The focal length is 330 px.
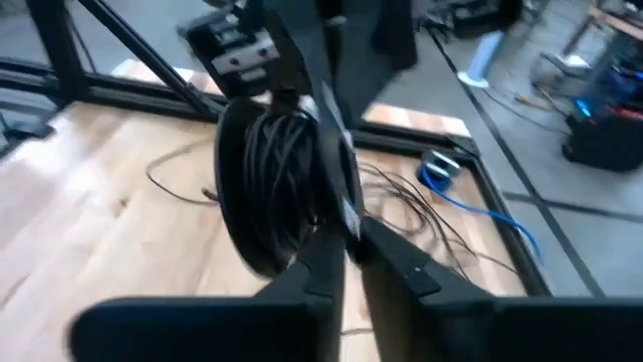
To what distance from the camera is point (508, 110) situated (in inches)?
108.37

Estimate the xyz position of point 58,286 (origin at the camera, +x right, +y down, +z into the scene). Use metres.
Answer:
(-0.271, 0.112, 0.331)

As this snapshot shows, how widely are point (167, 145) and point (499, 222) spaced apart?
54.1cm

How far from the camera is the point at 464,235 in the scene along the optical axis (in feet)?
1.573

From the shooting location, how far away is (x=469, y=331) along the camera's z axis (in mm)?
43

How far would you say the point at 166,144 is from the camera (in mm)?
520

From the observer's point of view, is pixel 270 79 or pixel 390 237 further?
pixel 270 79

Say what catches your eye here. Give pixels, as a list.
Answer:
- blue cable [436,183]

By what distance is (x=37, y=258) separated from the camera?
0.347 m

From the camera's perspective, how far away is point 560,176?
211.3 centimetres

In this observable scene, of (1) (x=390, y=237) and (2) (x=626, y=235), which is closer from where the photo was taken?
(1) (x=390, y=237)

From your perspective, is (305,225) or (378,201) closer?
(305,225)

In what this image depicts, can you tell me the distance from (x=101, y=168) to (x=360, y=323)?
0.410 meters

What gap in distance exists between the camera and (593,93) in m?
2.697

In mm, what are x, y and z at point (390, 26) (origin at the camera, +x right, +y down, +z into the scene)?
(36, -77, 165)

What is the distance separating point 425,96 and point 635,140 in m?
1.413

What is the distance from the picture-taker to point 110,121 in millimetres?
538

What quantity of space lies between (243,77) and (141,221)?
0.933 feet
